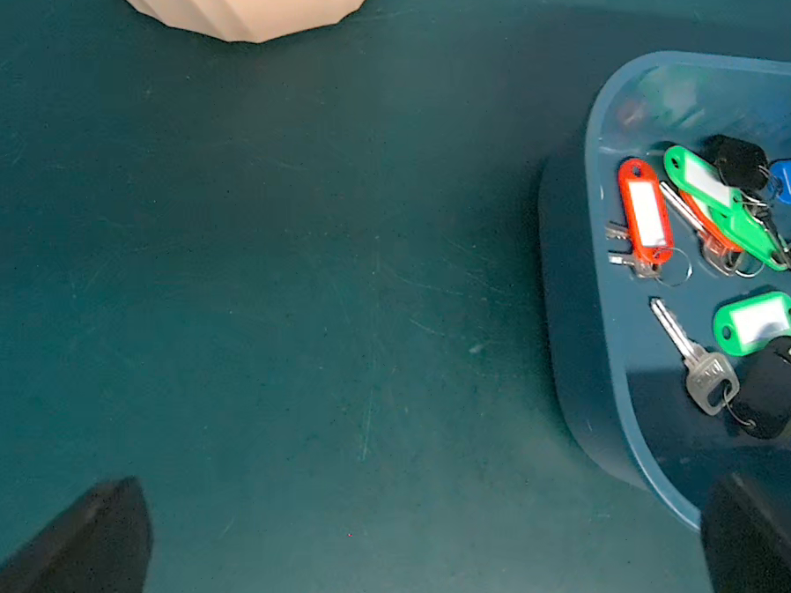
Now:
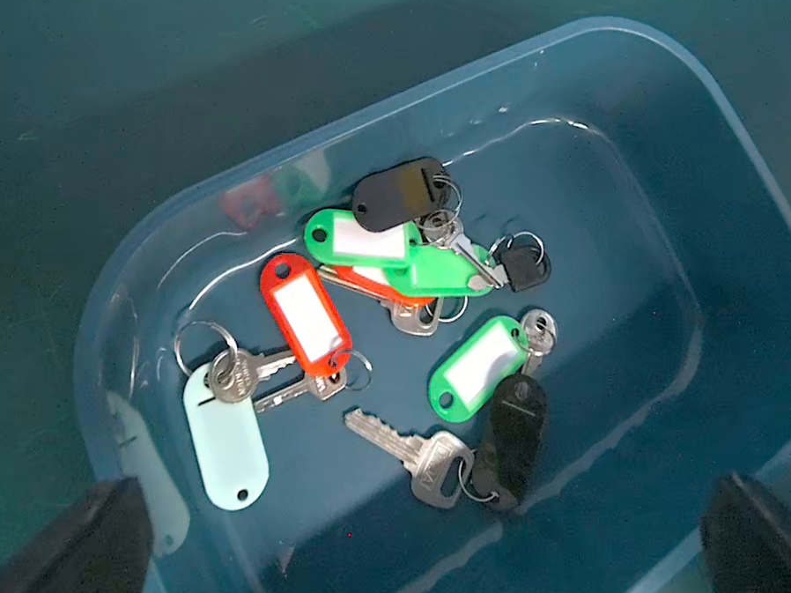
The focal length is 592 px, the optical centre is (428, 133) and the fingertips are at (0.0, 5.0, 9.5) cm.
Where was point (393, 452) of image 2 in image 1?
[679, 347]
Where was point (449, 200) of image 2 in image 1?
[767, 188]
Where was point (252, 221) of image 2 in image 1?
[628, 121]
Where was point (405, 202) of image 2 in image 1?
[738, 171]
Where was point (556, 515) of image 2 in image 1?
out of view
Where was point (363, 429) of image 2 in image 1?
[662, 318]
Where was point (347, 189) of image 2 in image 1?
[702, 139]
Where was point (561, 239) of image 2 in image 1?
out of view
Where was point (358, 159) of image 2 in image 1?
[716, 118]
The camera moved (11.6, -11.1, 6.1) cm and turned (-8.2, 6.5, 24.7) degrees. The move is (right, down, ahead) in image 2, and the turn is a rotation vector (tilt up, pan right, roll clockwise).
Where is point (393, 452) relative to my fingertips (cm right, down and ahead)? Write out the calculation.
Same point in image 1: (679, 347)
Lens distortion: small
Without the rotation = (679, 347) rotated by (8.2, -6.5, -24.7) degrees = (643, 150)
Shift in y = 150 - 452 = -302 px
Pixels from centre = 150 - 133 = 17 px
Depth = (focal length * move down - pixels from centre * move ahead) / shift = (592 * (-11.1) - 17 * 6.1) / (-302) = (-6571.2 - 103.7) / (-302) = -6674.9 / (-302) = 22.1 cm
Right of the camera ≈ -1.3 cm
Down from the camera ≈ 11.1 cm
Offset = (right, down, depth) - fingertips = (-1.3, 11.1, 22.1) - (0.0, 5.0, 9.5) = (-1.3, 6.1, 12.6) cm
Is that point where the fingertips would close? no
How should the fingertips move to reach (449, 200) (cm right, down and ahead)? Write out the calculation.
Same point in image 1: (767, 188)
Lens distortion: small
Without the rotation = (767, 188) rotated by (8.2, -6.5, -24.7) degrees = (663, -22)
Shift in y = -22 - 200 = -222 px
Pixels from centre = -22 - 133 = -155 px
Depth = (focal length * move down - pixels from centre * move ahead) / shift = (592 * (-11.1) - (-155) * 6.1) / (-222) = (-6571.2 - (-945.5)) / (-222) = -5625.7 / (-222) = 25.3 cm
Right of the camera ≈ 0.9 cm
Down from the camera ≈ 2.7 cm
Offset = (right, down, depth) - fingertips = (0.9, 2.7, 25.3) - (0.0, 5.0, 9.5) = (0.9, -2.3, 15.8) cm
Is that point where the fingertips would close? no
